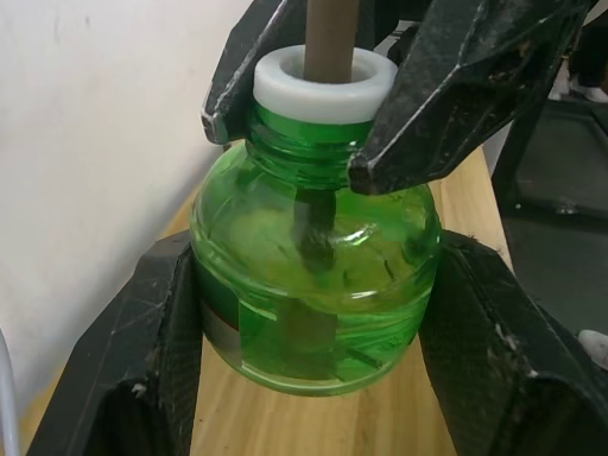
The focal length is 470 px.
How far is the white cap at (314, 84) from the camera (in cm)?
6.6
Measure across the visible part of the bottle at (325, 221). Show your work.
True span ≈ 4.1 cm
Endpoints: (193, 213), (439, 229)
Apparent span = √((439 - 193)² + (229 - 213)²) = 247 px
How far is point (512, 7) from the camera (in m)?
0.065
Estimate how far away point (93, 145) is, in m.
0.320
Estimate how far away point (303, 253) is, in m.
0.070
